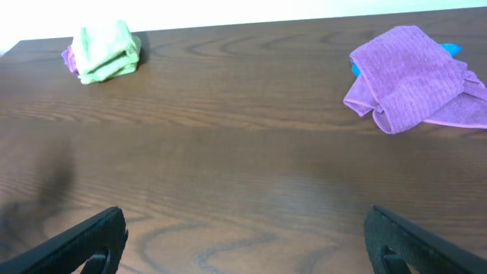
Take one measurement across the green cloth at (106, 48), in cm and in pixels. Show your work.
Physical size ≈ 14.1 cm
Endpoints: (101, 26), (114, 77)
Size in the image = √((114 − 101)² + (77 − 26)²) = 53 px
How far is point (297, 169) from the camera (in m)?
0.38
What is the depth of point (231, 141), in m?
0.44
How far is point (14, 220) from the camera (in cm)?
43.1
